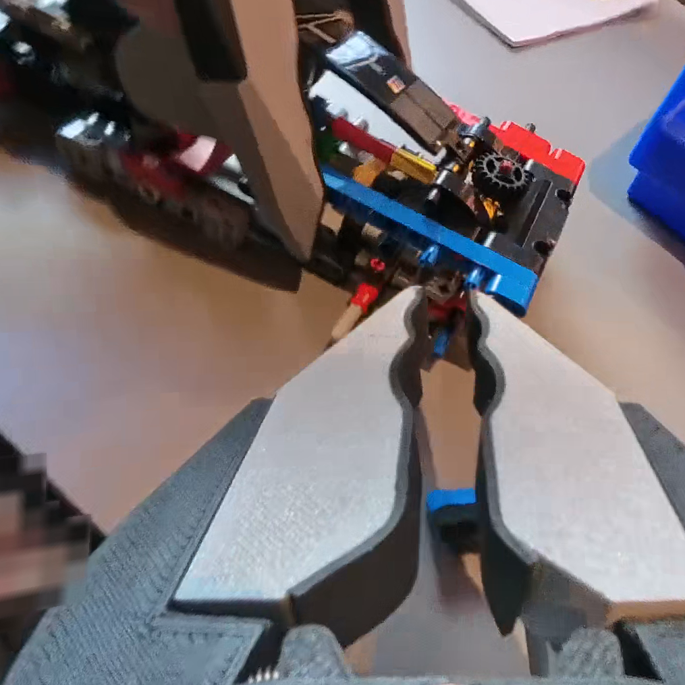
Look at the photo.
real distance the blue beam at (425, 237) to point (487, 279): 24 millimeters
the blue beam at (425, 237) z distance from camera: 175 millimeters
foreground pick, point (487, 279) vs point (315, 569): Point (315, 569)
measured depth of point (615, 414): 85 millimeters
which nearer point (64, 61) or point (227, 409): Point (227, 409)
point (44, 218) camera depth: 216 millimeters
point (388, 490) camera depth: 78 millimeters
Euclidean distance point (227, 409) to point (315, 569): 120 millimeters
